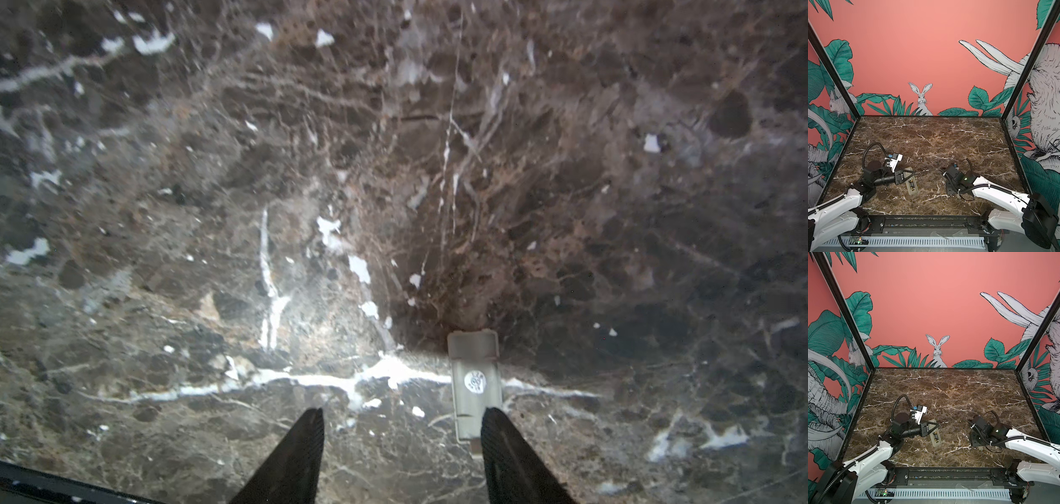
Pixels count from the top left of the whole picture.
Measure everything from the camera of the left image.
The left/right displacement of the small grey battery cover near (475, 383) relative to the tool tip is 0.04 metres to the right.
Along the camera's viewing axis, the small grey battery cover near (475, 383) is 0.14 metres out.
